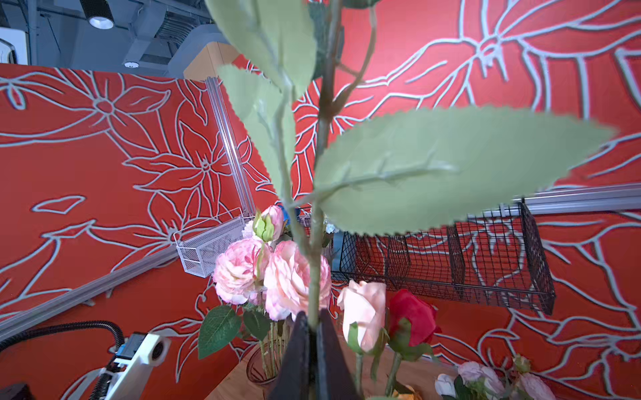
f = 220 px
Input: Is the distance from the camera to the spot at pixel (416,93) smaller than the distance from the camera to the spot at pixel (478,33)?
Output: no
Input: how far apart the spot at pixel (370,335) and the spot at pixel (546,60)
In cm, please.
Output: approximately 47.6 cm
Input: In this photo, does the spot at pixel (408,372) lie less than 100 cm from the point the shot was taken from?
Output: yes
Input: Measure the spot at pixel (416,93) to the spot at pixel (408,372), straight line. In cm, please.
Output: approximately 64.1 cm
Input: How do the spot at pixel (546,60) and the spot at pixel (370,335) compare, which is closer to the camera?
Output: the spot at pixel (370,335)
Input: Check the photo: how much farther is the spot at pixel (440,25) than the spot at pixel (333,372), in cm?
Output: approximately 35.7 cm
